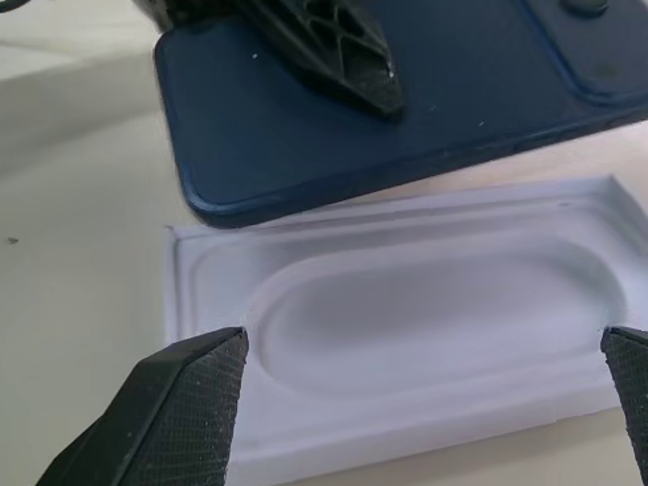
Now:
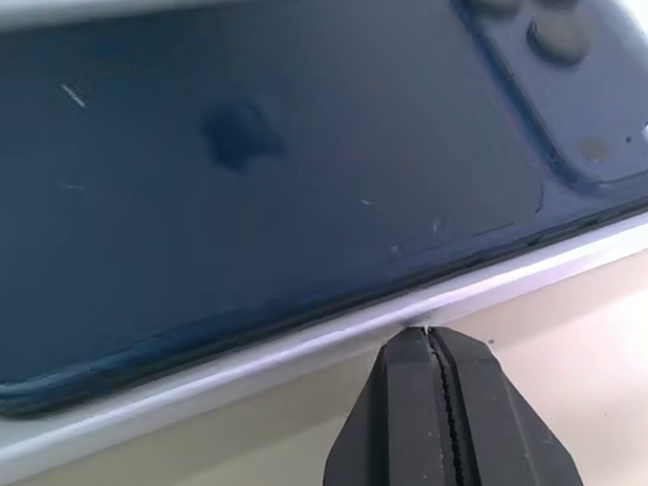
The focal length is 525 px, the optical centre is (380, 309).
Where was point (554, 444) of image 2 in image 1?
on the gripper
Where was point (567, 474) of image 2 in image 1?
on the gripper
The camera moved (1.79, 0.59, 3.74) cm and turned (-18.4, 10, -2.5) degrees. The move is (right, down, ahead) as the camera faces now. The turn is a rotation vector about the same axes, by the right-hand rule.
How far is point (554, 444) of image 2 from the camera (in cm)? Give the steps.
In image 1: it moves with the camera, so can't triangulate
Depth ≈ 6.8 cm
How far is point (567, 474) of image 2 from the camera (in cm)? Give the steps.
In image 1: it moves with the camera, so can't triangulate
Depth ≈ 6.4 cm
